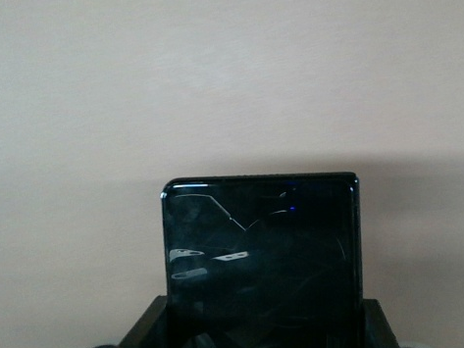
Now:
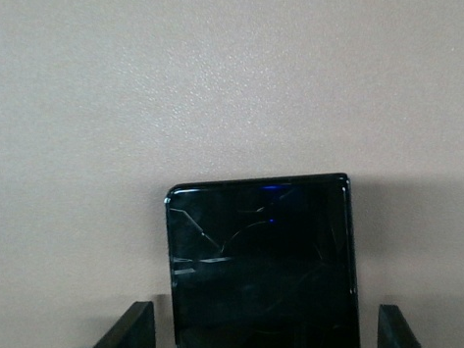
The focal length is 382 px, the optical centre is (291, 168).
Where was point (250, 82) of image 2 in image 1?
[355, 69]
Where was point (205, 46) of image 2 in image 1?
[320, 42]
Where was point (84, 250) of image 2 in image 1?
hidden
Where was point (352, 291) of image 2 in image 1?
moved
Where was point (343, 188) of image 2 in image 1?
moved
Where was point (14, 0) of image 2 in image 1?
[176, 11]
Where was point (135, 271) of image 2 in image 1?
hidden
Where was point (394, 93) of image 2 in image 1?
out of view
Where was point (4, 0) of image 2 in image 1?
[169, 11]
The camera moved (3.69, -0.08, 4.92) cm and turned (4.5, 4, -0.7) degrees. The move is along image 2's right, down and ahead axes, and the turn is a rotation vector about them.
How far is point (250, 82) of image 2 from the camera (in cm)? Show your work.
Match in image 1: (355, 69)
Lens distortion: small
With the camera's turn undone = (355, 69) rotated by (-4.5, -4, 0.7) degrees = (328, 102)
Disparity in x = 328 - 250 = 78 px
Pixels from centre = 328 - 291 = 37 px
Depth = (focal length × move right - pixels from centre × move ahead) / disparity = (382 × 3.69 - 37 × 4.92) / 78 = (1409.58 - 182.04) / 78 = 1227.54 / 78 = 15.7 cm
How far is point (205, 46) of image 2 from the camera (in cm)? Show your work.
Match in image 1: (320, 42)
Lens distortion: small
With the camera's turn undone = (320, 42) rotated by (-4.5, -4, 0.7) degrees = (294, 75)
Disparity in x = 294 - 205 = 89 px
Pixels from centre = 294 - 291 = 3 px
Depth = (focal length × move right - pixels from centre × move ahead) / disparity = (382 × 3.69 - 3 × 4.92) / 89 = (1409.58 - 14.76) / 89 = 1394.82 / 89 = 15.7 cm
